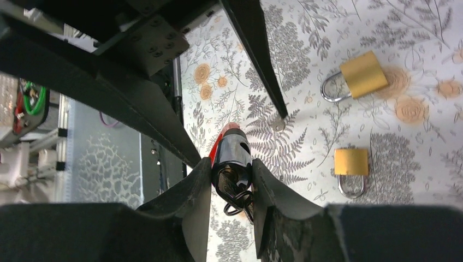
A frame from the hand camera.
**Question:** What's the larger brass padlock located at 362,73's width?
[1] 2.0 centimeters
[2] 4.6 centimeters
[3] 3.0 centimeters
[4] 6.9 centimeters
**Answer:** [2]

**Question:** Along the viewing direction, how far away is the larger brass padlock located at 362,73?
[1] 101.7 centimeters
[2] 27.8 centimeters
[3] 14.5 centimeters
[4] 53.2 centimeters
**Answer:** [2]

